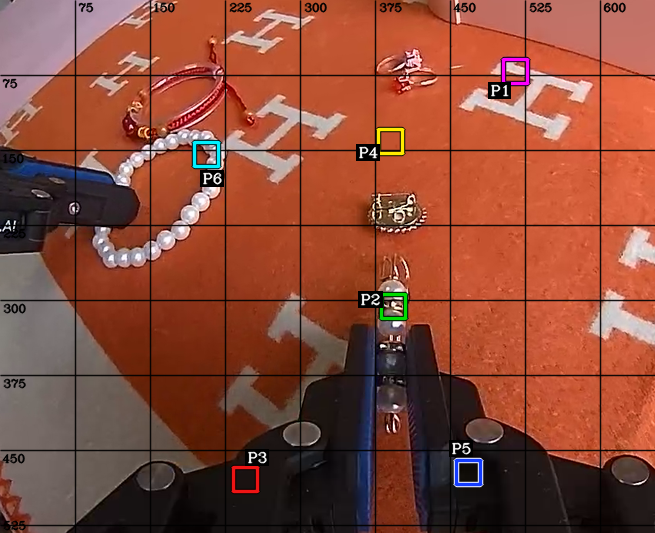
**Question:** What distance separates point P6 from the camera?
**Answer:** 0.211 m

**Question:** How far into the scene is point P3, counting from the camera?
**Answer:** 0.065 m

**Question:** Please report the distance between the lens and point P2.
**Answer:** 0.128 m

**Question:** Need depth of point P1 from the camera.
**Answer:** 0.189 m

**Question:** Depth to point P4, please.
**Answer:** 0.184 m

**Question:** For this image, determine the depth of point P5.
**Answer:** 0.070 m

